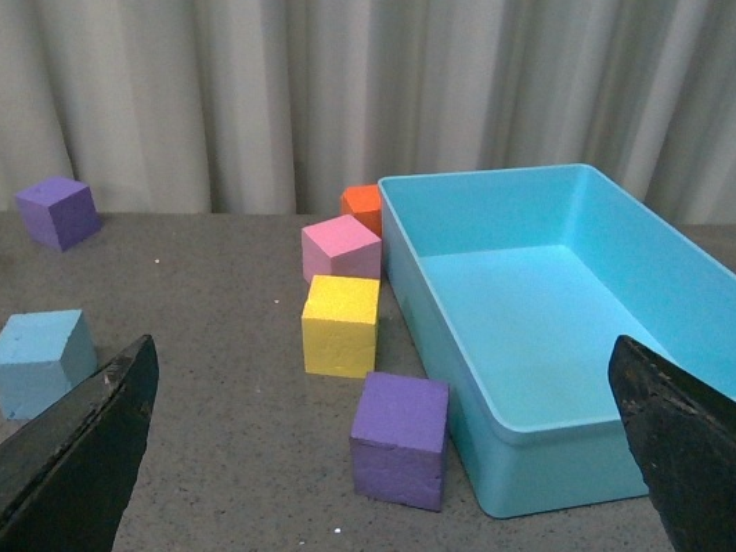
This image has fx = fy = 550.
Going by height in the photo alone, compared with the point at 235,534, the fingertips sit higher.
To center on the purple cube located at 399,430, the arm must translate right.
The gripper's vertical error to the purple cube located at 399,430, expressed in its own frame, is 21.3 cm down.
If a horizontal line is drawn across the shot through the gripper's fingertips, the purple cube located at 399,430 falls below it.
